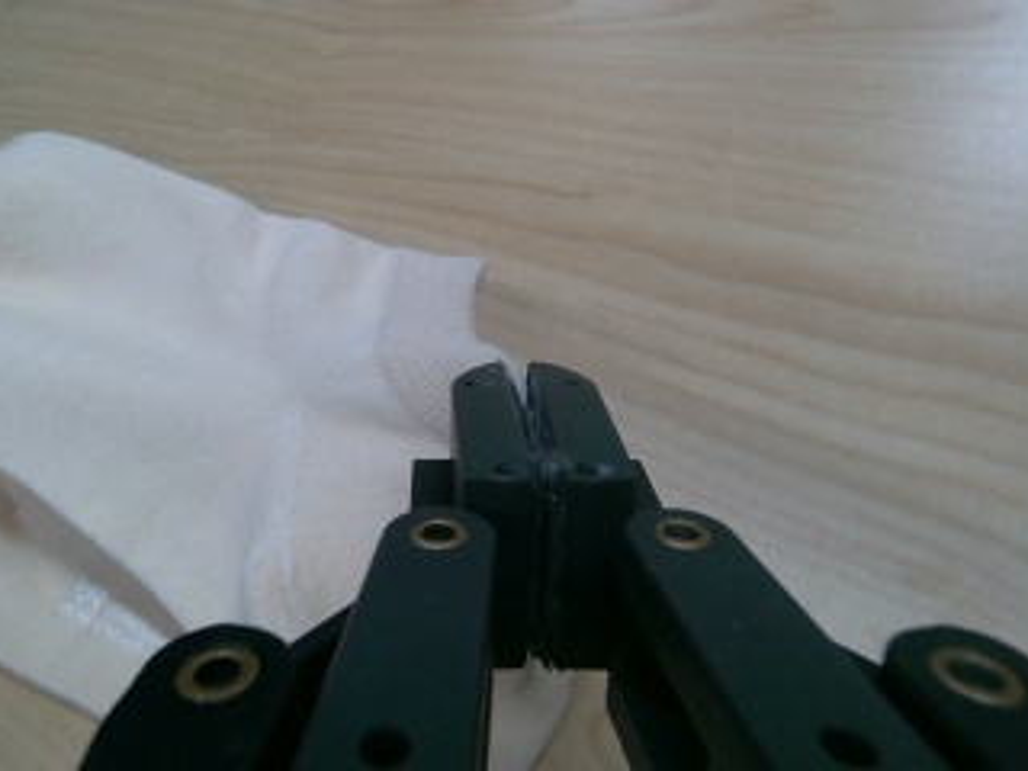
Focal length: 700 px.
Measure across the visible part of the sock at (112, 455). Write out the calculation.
Physical size ≈ 12.8 cm
Endpoints: (42, 686), (195, 185)
Size in the image = √((195 − 42)² + (686 − 185)²) = 524 px
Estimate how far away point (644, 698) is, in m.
0.07
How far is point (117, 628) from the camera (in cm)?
17.0
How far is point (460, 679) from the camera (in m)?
0.05
